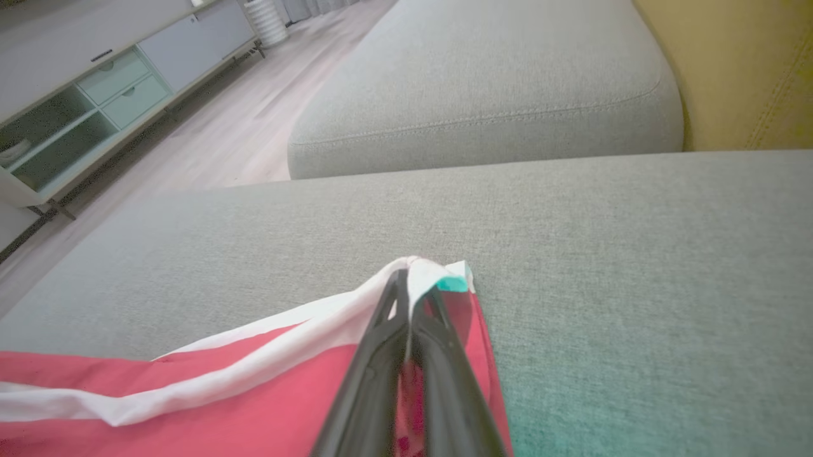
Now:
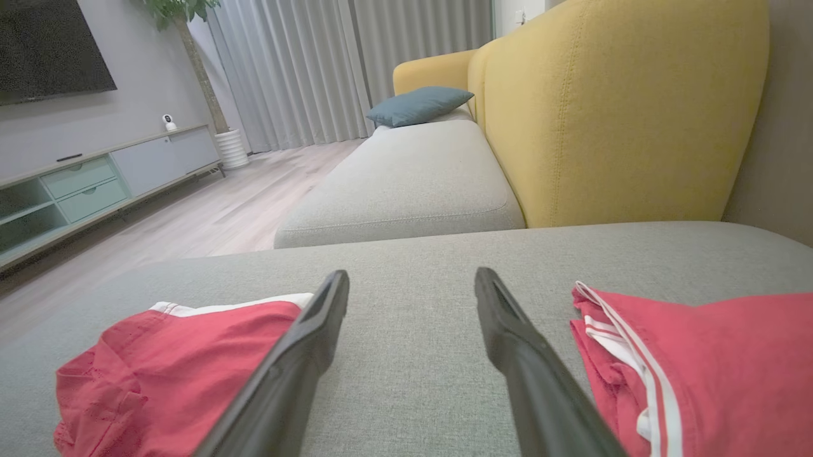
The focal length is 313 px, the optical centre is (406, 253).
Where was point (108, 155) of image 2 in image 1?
[136, 47]
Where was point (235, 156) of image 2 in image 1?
[272, 29]
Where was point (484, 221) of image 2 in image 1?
[614, 120]
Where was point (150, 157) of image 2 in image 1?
[180, 43]
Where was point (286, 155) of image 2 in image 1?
[328, 21]
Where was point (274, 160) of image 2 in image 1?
[314, 30]
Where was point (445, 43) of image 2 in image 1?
out of view
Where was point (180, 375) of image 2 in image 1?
out of view
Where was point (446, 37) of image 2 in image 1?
out of view
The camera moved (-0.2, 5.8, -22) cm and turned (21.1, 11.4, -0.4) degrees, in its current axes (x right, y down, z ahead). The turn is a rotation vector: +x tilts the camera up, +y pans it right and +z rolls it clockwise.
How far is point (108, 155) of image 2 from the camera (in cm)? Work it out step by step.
In image 1: (136, 47)
Lens distortion: too large to triangulate
Depth ≈ 193.8 cm
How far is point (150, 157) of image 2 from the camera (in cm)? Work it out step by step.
In image 1: (180, 43)
Lens distortion: too large to triangulate
Depth ≈ 223.8 cm
